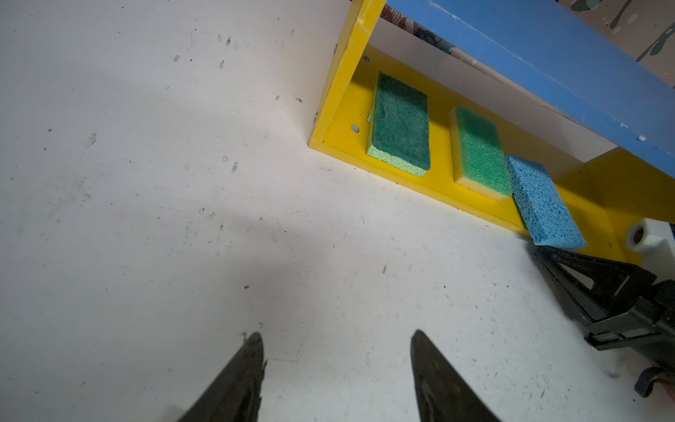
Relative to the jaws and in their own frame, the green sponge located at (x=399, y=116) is 7 cm to the right, 5 cm up and 22 cm forward.
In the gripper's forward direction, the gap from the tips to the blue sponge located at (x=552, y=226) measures 19 cm.
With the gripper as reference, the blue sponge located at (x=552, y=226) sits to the right.
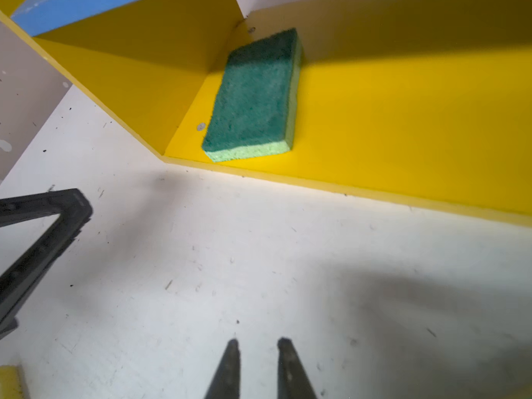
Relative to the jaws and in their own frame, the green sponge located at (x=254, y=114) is 1 cm to the left, 6 cm up and 15 cm forward.
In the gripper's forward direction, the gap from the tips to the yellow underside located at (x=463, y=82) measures 11 cm.
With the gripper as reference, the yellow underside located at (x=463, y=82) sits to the right.
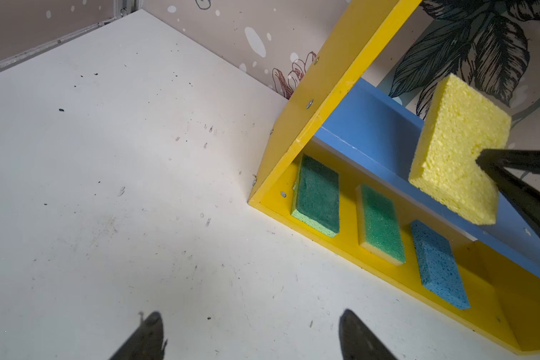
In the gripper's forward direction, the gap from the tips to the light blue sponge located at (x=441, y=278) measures 21 cm.
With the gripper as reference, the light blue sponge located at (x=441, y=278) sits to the right.
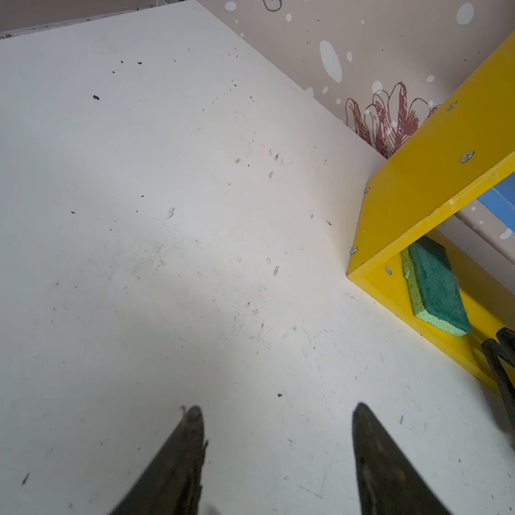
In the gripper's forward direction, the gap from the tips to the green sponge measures 22 cm.
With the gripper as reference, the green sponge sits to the right.
